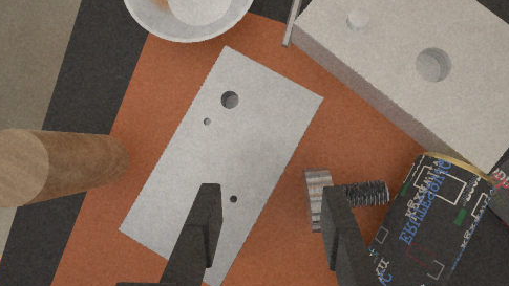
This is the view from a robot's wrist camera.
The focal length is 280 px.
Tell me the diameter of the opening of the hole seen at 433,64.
26 mm
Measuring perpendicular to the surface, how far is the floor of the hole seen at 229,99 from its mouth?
17 mm
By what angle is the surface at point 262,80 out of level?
0 deg
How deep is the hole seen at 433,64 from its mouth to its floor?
14 mm
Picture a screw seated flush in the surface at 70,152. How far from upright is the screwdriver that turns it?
90 deg
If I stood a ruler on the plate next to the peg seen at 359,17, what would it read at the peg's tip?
7 mm
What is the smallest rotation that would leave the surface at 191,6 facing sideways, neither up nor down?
90 deg
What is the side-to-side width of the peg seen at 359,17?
15 mm
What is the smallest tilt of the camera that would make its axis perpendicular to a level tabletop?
5 deg
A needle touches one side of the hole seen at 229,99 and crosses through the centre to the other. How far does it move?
12 mm
